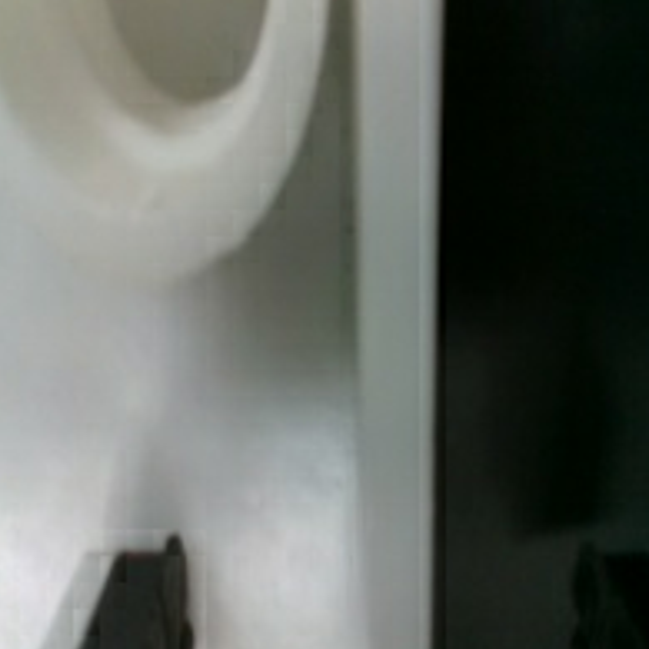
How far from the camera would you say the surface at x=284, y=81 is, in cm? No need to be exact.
Looks like 7 centimeters.
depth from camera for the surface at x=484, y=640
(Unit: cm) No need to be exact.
The camera is 10 centimeters from the surface at x=484, y=640.
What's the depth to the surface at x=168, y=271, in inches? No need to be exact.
Maybe 3 inches.
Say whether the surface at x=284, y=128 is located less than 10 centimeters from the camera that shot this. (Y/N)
Y
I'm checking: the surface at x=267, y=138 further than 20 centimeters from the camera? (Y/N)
N
